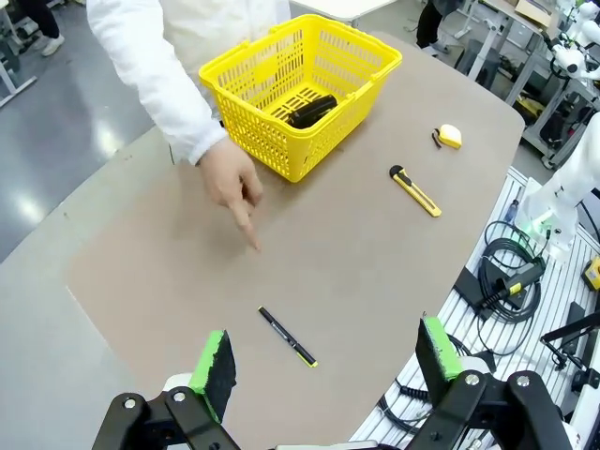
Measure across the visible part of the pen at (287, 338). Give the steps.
Real size: about 13.1 cm
Endpoints: (259, 309), (314, 366)
Apparent size = sqrt((314 - 259)^2 + (366 - 309)^2) = 79 px
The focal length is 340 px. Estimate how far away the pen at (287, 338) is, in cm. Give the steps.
Depth = focal length * real size / apparent size = 340 * 13.1 / 79 = 56.4 cm
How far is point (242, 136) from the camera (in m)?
0.649
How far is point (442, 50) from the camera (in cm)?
260.4
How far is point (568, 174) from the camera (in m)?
0.672
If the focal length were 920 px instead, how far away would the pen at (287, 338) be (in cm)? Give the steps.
Depth = focal length * real size / apparent size = 920 * 13.1 / 79 = 152.6 cm
